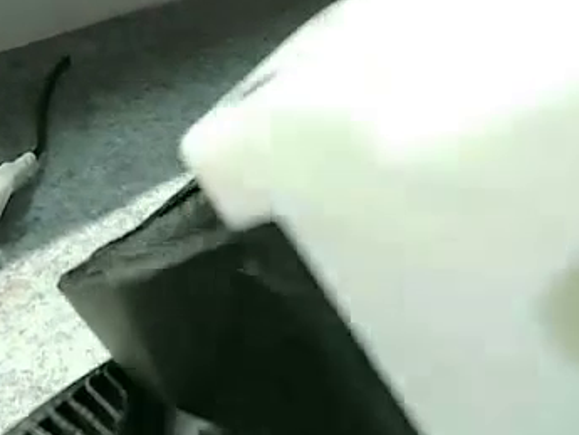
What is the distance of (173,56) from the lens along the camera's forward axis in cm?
63.2

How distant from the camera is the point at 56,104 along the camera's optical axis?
1.755ft

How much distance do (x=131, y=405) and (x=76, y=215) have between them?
0.336 meters

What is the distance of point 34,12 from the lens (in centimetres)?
51.0

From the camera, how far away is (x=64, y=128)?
1.666 feet

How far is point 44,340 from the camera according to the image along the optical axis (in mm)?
345

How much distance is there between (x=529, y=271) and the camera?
6.4cm

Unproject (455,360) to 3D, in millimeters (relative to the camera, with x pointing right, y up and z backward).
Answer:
(15, -13, -70)

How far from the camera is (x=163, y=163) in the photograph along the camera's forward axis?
1.607ft

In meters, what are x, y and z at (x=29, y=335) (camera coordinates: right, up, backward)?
(-0.122, -0.055, -0.346)

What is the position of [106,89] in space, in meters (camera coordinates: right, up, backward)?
(-0.138, 0.097, -0.565)

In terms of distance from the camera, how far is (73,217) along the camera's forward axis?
42.8cm

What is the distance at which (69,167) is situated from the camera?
47.0cm

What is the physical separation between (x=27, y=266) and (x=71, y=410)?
0.300m
